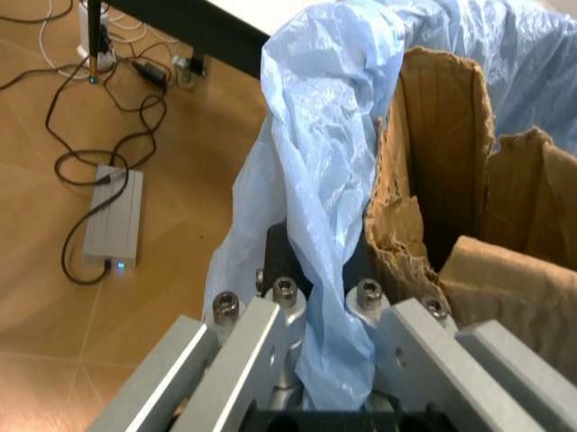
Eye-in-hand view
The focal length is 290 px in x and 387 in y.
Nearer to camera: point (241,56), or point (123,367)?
Point (241,56) is nearer.
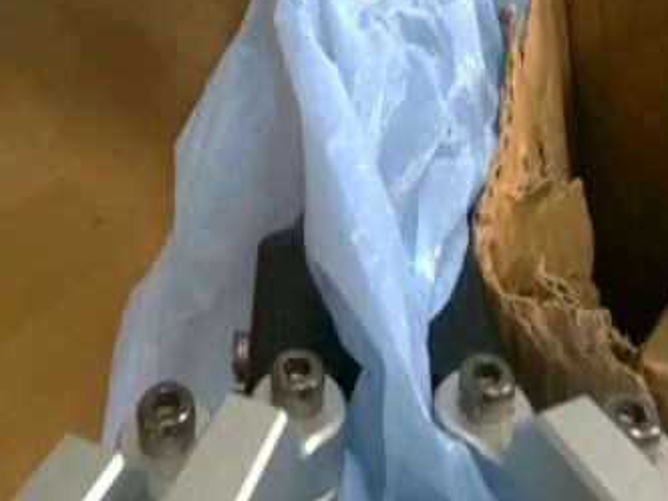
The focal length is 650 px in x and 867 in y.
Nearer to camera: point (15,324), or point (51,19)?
Point (15,324) is nearer.
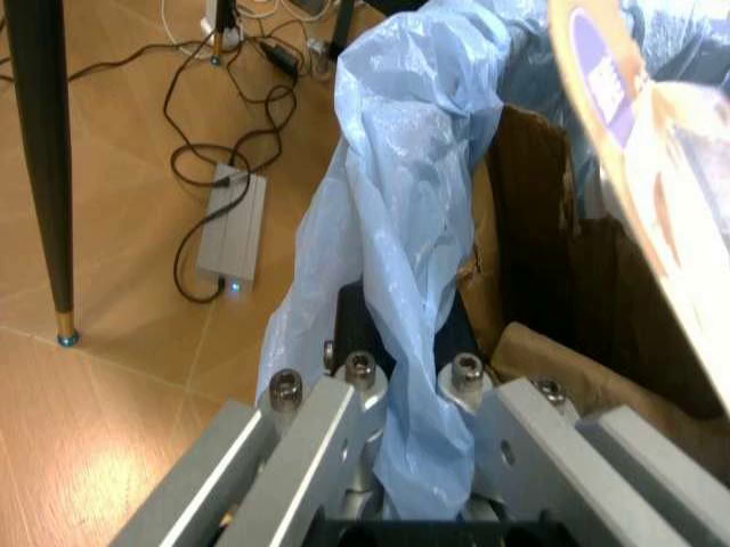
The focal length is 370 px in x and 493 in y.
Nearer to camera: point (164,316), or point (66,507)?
Point (66,507) is nearer.
